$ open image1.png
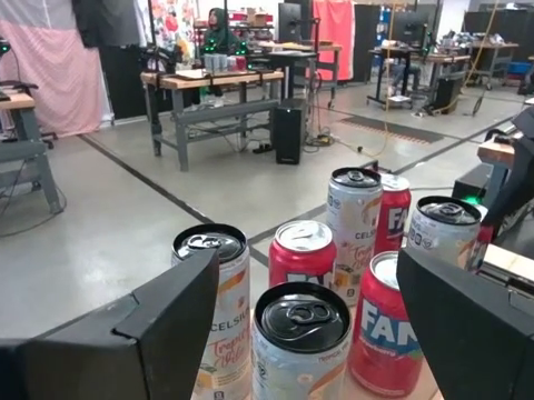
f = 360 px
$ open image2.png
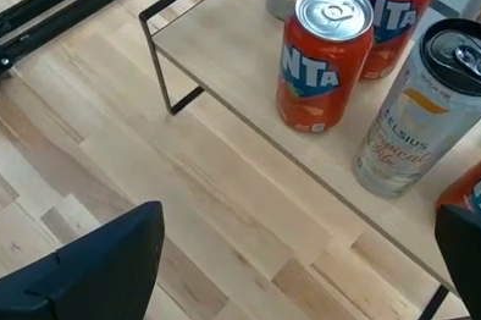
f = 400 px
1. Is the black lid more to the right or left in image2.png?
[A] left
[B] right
[B] right
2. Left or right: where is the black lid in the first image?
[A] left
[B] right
[B] right
